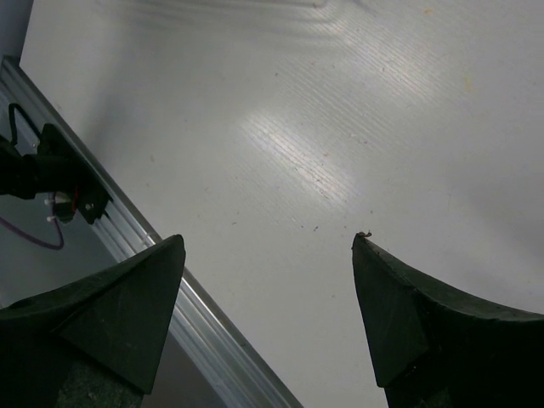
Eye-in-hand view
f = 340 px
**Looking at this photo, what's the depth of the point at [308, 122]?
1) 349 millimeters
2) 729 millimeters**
1

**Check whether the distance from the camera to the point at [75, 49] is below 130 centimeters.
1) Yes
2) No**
1

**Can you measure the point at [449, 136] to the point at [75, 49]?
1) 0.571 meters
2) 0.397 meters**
1

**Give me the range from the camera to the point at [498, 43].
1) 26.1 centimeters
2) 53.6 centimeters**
1

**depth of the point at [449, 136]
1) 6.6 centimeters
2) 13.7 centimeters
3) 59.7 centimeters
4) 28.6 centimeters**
4

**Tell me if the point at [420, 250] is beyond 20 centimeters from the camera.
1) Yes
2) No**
1

